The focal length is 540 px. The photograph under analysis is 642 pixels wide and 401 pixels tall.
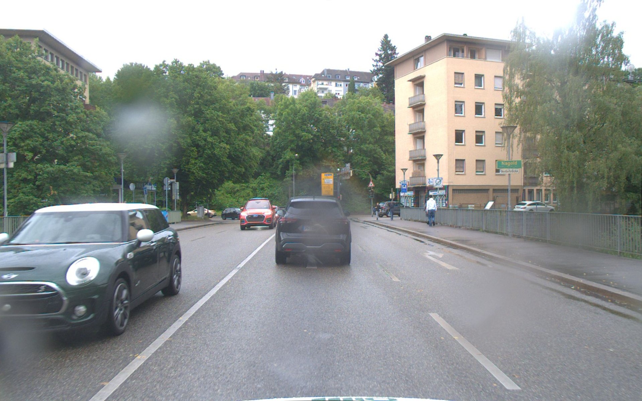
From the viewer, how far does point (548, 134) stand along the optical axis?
4161cm

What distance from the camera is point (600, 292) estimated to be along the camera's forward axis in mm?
9180

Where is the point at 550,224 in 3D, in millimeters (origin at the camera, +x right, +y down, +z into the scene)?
(7535, 876, 18101)

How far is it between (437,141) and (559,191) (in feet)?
57.1

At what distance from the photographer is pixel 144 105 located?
2103 inches

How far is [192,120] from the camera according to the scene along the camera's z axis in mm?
52258

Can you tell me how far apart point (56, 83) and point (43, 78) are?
4.20ft

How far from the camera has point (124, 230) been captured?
793cm

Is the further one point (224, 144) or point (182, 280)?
point (224, 144)

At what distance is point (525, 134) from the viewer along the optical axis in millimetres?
51569

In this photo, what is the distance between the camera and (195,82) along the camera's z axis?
5517cm

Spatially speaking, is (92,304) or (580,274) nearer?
(92,304)

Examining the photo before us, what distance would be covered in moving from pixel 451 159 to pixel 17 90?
39.9 meters

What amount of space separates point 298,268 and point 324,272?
0.80 m

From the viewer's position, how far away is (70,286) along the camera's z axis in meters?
5.88

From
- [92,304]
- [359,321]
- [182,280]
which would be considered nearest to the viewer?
[92,304]

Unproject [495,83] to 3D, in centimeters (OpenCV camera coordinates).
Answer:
(1791, -1151, 5735)

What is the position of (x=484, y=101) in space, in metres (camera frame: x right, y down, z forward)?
(16.60, -9.65, 56.78)

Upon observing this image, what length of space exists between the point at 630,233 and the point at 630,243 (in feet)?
0.83

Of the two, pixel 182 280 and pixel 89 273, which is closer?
pixel 89 273

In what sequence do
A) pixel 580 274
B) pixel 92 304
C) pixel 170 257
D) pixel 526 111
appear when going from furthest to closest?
pixel 526 111
pixel 580 274
pixel 170 257
pixel 92 304

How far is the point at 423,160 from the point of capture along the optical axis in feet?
195

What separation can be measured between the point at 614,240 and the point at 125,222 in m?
12.4
